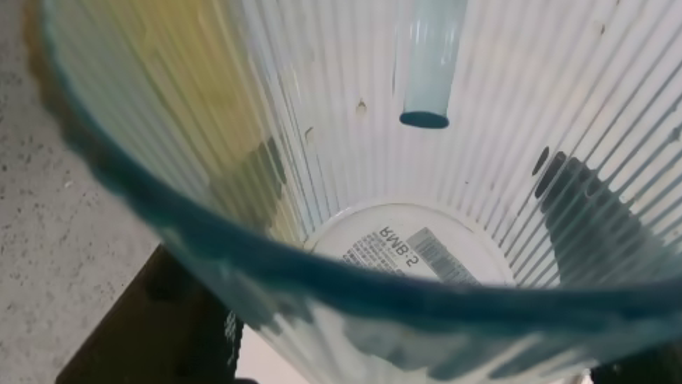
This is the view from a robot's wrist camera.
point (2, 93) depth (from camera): 7 inches
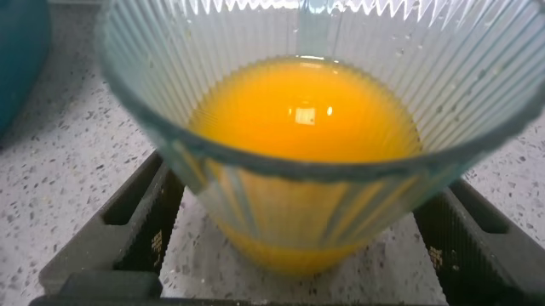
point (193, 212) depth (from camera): 6 inches
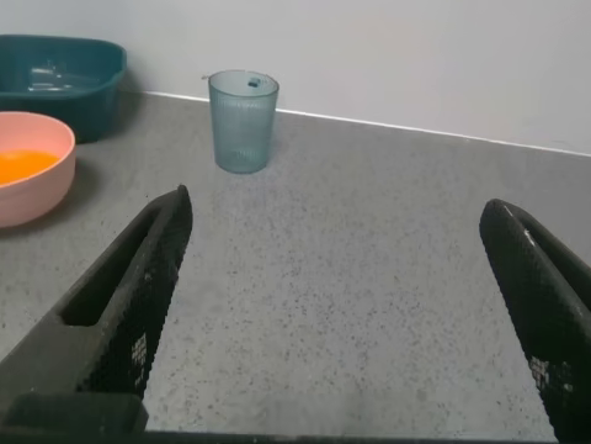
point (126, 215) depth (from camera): 17 inches
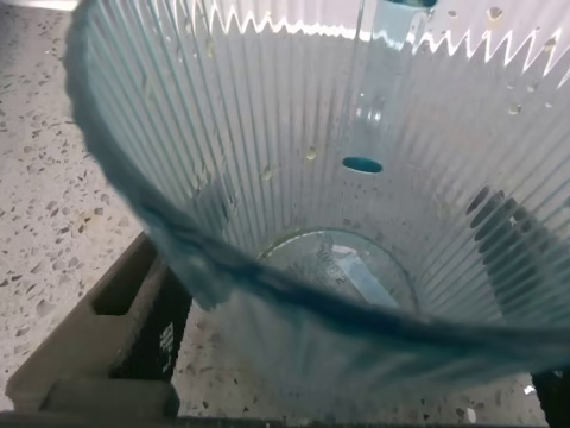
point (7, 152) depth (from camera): 7 inches
